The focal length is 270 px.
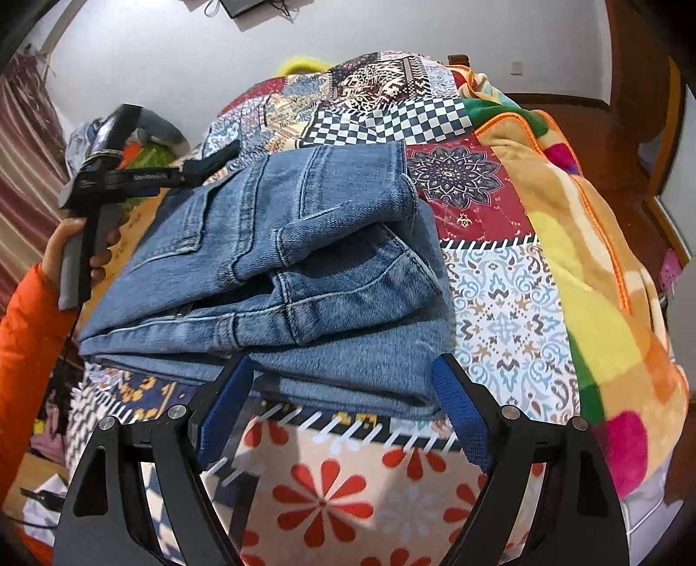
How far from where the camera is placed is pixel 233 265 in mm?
129

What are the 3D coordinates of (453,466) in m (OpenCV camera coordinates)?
(0.055, 0.085, 0.100)

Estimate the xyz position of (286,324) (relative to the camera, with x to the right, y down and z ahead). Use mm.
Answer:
(-24, 16, 120)

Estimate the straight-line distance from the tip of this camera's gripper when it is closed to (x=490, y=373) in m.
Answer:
0.093

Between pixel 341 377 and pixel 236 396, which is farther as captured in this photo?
pixel 341 377

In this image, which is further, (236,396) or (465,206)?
(465,206)

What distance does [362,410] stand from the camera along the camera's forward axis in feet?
0.394

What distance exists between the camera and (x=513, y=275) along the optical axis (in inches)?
6.82

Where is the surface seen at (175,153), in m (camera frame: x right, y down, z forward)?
(-1.138, -0.937, 1.426)

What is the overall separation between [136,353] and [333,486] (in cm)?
14.9

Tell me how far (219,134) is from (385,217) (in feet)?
2.398

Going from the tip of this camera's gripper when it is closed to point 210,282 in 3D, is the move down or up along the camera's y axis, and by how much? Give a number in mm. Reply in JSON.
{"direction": "up", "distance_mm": 40}

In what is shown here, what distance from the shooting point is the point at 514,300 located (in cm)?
16.3

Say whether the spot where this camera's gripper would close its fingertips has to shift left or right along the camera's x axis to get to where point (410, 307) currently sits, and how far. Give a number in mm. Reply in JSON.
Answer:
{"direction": "right", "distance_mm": 32}

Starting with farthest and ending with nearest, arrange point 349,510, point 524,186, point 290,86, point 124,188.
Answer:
point 290,86 → point 524,186 → point 124,188 → point 349,510

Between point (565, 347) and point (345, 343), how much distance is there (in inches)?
5.81

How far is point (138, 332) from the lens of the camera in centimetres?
13.7

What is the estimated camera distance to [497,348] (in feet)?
0.492

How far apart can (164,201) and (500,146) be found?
620mm

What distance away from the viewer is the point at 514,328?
15.3 cm

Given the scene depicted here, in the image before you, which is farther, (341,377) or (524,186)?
(524,186)

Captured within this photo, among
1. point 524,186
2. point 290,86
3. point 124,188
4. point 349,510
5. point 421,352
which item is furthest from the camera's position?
point 290,86

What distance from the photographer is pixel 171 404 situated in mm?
121

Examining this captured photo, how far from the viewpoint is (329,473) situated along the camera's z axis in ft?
0.318

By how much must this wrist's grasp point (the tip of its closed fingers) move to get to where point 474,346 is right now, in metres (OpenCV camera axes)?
(0.086, 0.001, 0.027)

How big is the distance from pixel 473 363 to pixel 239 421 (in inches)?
5.46

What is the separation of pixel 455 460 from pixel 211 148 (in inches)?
31.54
